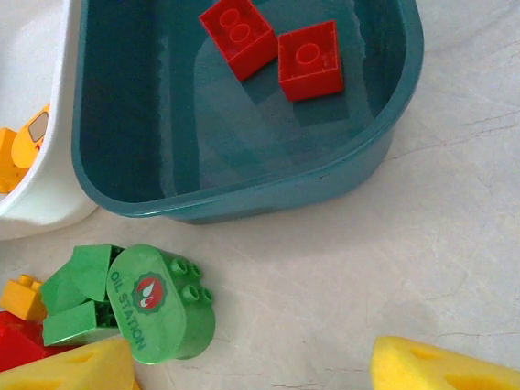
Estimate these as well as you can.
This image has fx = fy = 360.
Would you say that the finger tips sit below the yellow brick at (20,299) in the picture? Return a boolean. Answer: true
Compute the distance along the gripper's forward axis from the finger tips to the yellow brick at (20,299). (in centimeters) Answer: 12.3 cm
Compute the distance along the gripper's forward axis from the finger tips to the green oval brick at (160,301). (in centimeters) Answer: 7.4 cm
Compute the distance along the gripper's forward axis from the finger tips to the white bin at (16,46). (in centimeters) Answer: 31.1 cm
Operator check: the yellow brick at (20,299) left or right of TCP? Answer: left
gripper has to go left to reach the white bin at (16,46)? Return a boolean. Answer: true
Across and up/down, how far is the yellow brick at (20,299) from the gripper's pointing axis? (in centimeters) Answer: left by 15.2 cm; down by 8.1 cm
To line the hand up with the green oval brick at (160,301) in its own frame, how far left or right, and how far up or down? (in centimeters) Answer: left by 4.4 cm; down by 4.2 cm
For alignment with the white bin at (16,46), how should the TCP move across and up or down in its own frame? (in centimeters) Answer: left by 22.2 cm; up by 7.2 cm
